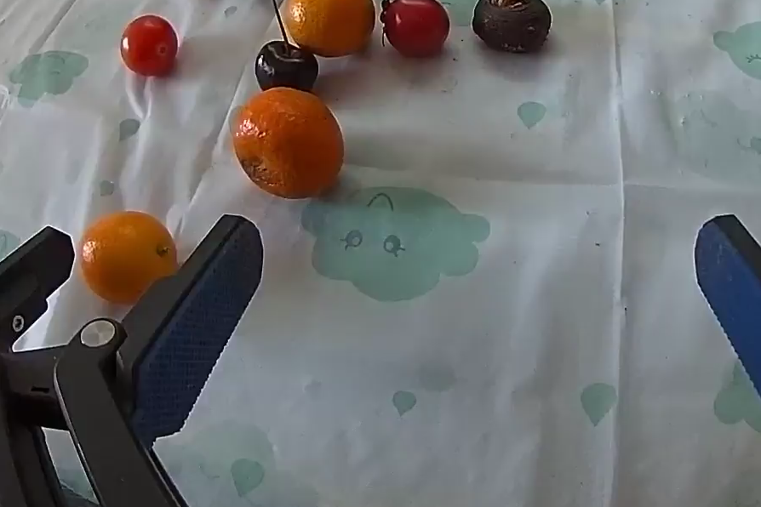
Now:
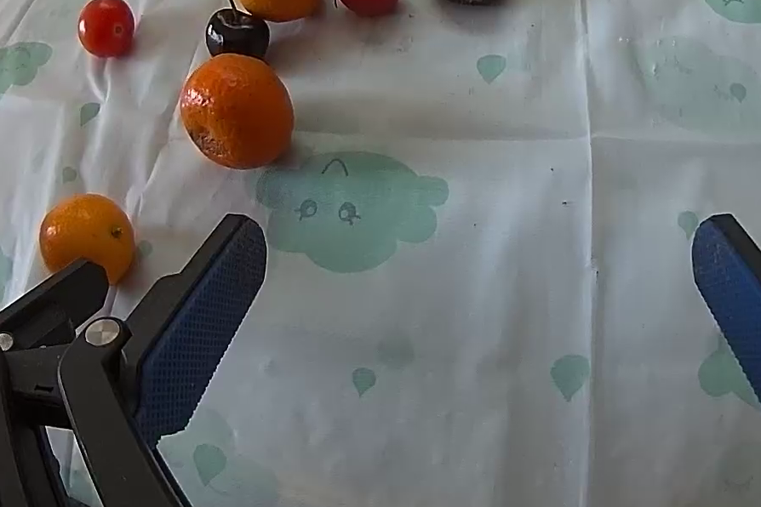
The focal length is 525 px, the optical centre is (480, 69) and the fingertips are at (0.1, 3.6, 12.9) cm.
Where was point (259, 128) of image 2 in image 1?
[312, 161]
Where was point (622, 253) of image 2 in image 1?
[649, 291]
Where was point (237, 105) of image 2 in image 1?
[293, 138]
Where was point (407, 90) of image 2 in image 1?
[451, 131]
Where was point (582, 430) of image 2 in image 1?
[608, 453]
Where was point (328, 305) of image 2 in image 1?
[371, 331]
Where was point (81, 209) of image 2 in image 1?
[126, 226]
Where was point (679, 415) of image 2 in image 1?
[695, 442]
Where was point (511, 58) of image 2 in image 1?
[550, 105]
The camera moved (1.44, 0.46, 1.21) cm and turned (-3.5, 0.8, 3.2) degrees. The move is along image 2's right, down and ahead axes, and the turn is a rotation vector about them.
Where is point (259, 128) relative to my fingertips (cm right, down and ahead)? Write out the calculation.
Match in image 1: (312, 161)
Lens distortion: too large to triangulate
Depth by eye ≈ 16.0 cm
Right of the camera ≈ -7.2 cm
Down from the camera ≈ 1.9 cm
Offset = (right, down, depth) - fingertips = (-7.2, 1.9, 16.0) - (0.1, 3.6, 12.9) = (-7.3, -1.7, 3.1) cm
Between the fingers? no
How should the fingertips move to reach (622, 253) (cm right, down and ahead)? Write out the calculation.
Match in image 1: (649, 291)
Lens distortion: too large to triangulate
Depth by eye ≈ 15.6 cm
Right of the camera ≈ 4.5 cm
Down from the camera ≈ 5.9 cm
Offset = (right, down, depth) - fingertips = (4.5, 5.9, 15.6) - (0.1, 3.6, 12.9) = (4.4, 2.3, 2.7) cm
Between the fingers? no
